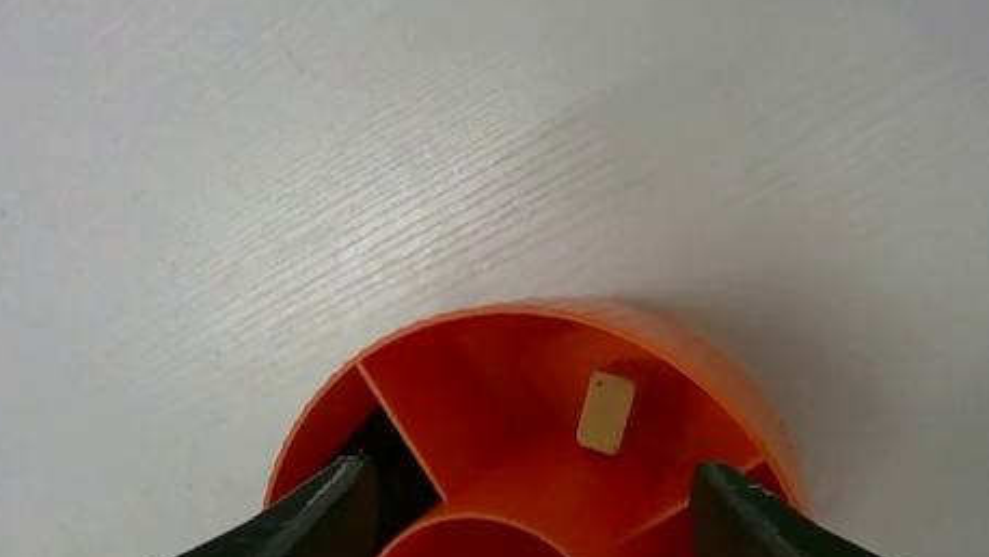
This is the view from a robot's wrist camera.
Is the separation between the small beige eraser @ [607, 406] and the tool tip below 5.8 cm?

No

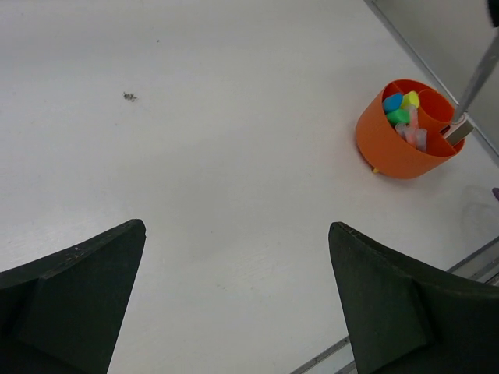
Is the separation between the orange pot @ [387, 152] and the tool tip below 30 cm?

No

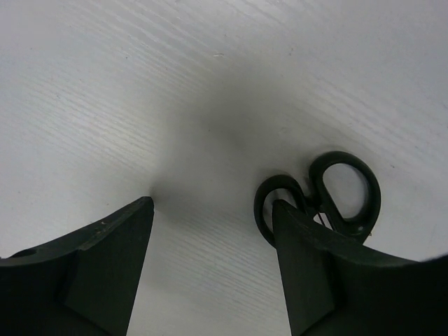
Is the separation between the scissors @ [357, 227] and the tool tip below 4.2 cm?

No

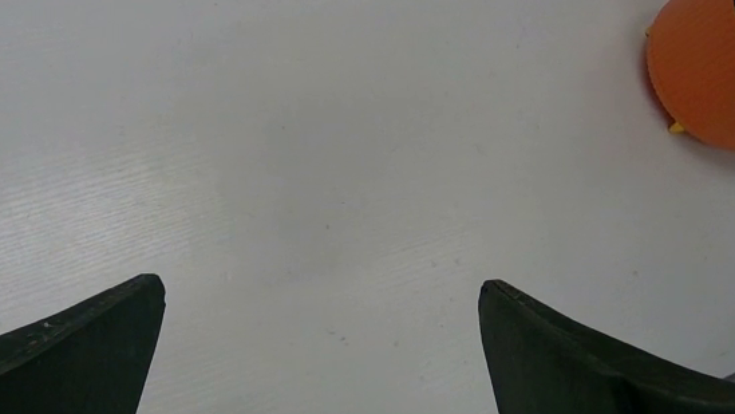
Is the separation between the orange pot @ [710, 78] and the tool tip below 60 cm?

Yes

